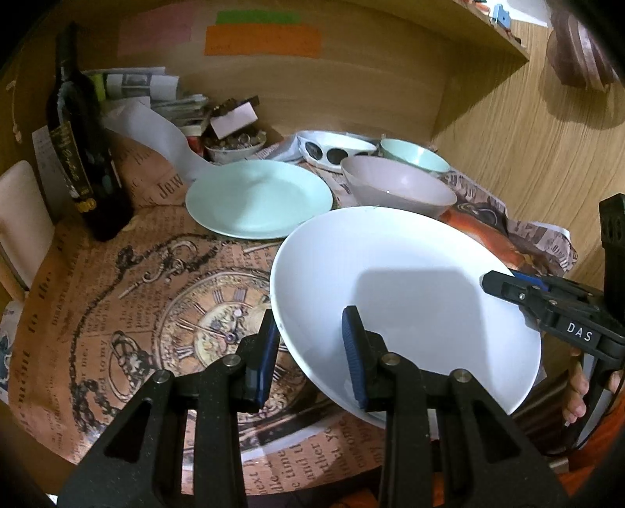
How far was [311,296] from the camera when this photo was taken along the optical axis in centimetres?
13.9

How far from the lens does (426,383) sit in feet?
0.227

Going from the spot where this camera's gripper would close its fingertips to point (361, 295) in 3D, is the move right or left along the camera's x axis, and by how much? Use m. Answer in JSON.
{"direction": "right", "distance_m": 0.033}

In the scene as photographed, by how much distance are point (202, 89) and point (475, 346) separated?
0.507 m

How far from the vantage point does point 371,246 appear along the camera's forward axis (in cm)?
18.5

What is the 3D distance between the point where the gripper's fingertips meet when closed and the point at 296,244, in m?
0.047

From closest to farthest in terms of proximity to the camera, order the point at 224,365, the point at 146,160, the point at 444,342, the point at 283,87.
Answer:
the point at 224,365, the point at 444,342, the point at 146,160, the point at 283,87

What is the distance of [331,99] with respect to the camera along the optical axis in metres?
0.401

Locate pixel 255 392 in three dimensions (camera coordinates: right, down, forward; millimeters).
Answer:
(-19, 45, 67)

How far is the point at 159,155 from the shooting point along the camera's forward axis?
0.241 meters

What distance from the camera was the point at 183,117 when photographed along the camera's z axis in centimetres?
26.0

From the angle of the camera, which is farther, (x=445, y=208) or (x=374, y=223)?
(x=445, y=208)

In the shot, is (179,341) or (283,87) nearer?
(179,341)

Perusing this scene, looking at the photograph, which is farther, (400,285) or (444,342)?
(400,285)

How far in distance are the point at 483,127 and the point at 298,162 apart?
15.15 inches

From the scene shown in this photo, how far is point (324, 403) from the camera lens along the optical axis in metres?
0.133

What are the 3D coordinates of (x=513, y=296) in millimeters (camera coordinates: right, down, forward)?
(152, 33, 132)

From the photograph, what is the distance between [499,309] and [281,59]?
0.474 meters

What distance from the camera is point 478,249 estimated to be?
182 mm

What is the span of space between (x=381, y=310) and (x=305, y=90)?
1.358 feet

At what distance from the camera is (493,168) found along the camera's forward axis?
0.349 m

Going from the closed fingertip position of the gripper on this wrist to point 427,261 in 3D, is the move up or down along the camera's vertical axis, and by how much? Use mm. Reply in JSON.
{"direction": "up", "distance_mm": 27}

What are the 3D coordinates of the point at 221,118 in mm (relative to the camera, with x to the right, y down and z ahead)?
(-142, -208, 314)

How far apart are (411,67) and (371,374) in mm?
559

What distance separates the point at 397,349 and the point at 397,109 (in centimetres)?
50.5

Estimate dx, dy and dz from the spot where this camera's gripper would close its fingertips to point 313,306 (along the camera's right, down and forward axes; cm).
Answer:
(0.1, -0.4, 0.4)

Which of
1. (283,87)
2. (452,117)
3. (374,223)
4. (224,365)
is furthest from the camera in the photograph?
(452,117)
